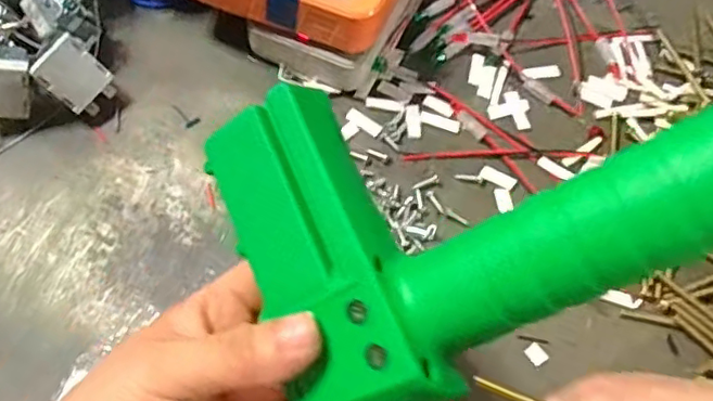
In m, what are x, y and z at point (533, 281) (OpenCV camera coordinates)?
(0.048, 0.022, 0.181)

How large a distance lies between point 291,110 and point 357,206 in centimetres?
3.9

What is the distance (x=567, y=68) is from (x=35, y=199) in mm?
314

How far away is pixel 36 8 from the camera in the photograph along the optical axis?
33.4cm

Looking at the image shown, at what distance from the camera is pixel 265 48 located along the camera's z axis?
36.3 cm

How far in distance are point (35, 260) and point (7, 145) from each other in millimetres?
78

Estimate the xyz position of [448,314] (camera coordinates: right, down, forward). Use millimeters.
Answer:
(27, 34, 193)

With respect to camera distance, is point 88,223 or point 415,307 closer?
point 415,307

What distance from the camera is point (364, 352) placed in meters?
0.20

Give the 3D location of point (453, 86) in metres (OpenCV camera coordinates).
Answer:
(0.055, -0.067, 0.372)

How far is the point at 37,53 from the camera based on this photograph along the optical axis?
32.2 cm

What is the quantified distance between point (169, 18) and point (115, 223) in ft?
0.47

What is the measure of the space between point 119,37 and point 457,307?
29.1cm

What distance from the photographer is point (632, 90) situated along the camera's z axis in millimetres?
377

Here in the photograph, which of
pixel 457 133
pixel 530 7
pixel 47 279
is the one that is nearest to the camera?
pixel 47 279

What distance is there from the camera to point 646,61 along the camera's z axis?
0.38 metres

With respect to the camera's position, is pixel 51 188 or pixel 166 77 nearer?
pixel 51 188

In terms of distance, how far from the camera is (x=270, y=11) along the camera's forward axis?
32.5 cm

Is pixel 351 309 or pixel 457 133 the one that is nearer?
pixel 351 309

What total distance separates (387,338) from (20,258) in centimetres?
22.3

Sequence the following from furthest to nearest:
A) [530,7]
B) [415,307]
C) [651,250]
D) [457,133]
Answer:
[530,7], [457,133], [415,307], [651,250]

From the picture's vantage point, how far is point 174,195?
0.34 m

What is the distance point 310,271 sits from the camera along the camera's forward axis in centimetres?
20.5
